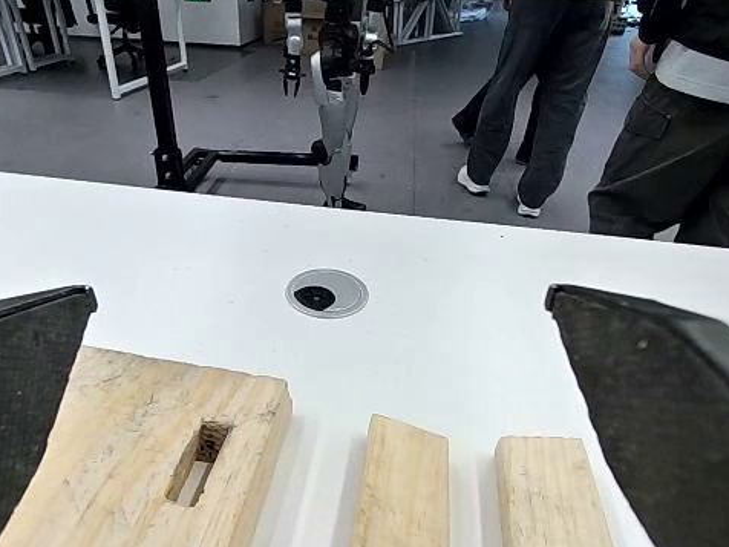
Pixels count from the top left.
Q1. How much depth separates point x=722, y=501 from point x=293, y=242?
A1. roughly 324mm

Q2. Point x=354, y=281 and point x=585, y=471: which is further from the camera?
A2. point x=354, y=281

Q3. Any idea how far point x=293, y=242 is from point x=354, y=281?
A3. roughly 72mm

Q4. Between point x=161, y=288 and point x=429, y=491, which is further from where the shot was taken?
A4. point x=161, y=288

